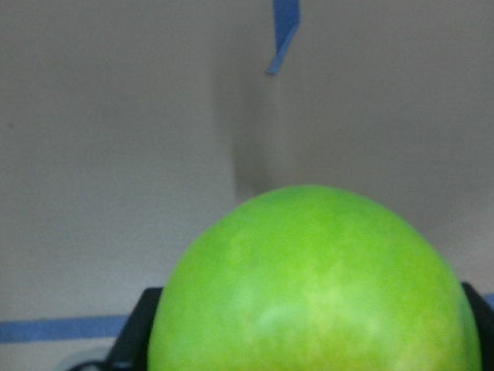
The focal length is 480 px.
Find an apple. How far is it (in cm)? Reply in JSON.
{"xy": [311, 279], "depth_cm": 12.6}
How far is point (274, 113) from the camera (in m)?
0.184
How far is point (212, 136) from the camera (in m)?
0.186
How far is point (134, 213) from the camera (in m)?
0.192
